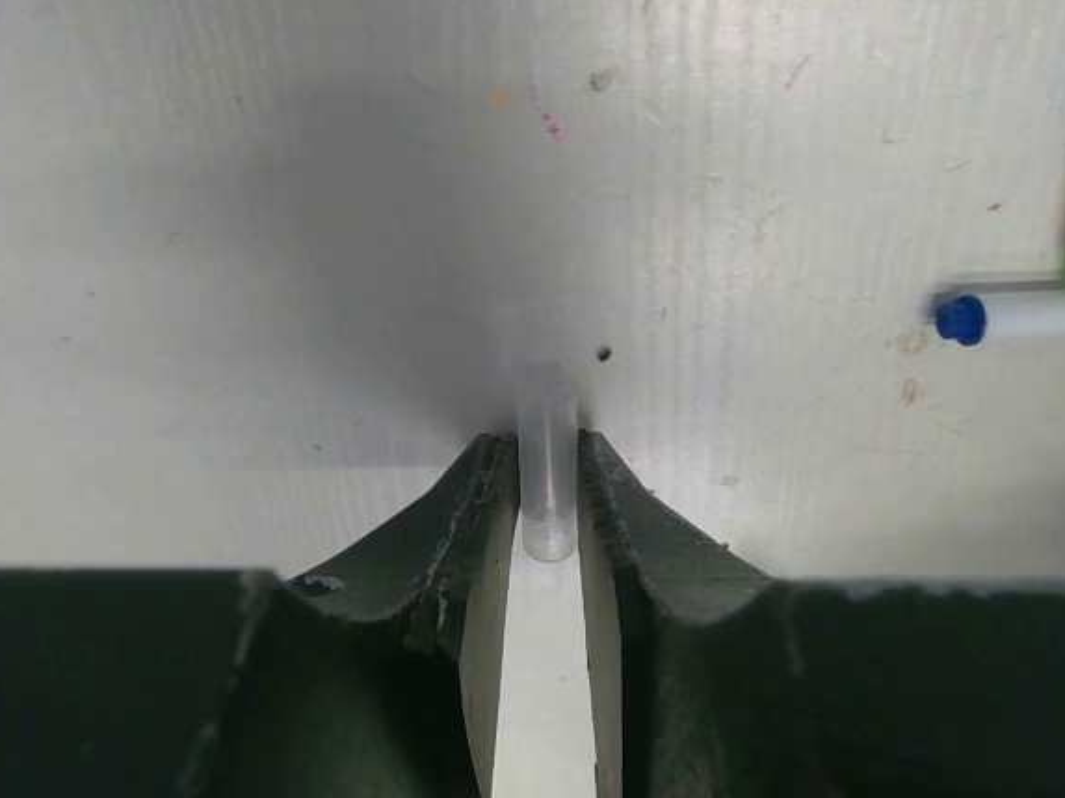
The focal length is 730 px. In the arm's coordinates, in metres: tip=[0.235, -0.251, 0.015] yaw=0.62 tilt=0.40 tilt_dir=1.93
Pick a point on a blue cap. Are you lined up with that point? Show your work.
Blue cap: at (959, 319)
Spot straight below the gripper: (542, 447)
Error right in the picture ≈ 0.078 m
Error up in the picture ≈ 0.029 m
Picture right, in the arm's axes = (cos(yaw), sin(yaw)) = (cos(0.62), sin(0.62)) = (0.814, 0.581)
Picture up, in the arm's axes = (-sin(yaw), cos(yaw)) = (-0.581, 0.814)
Move = error right × picture right + error up × picture up = 0.078 × (0.814, 0.581) + 0.029 × (-0.581, 0.814) = (0.047, 0.069) m
New position = tip + move = (0.235, -0.251) + (0.047, 0.069) = (0.282, -0.182) m
Length of the move = √(0.047² + 0.069²) = 0.083 m
Lined up (within 0.02 m)? 0.083 ≥ 0.02, so no
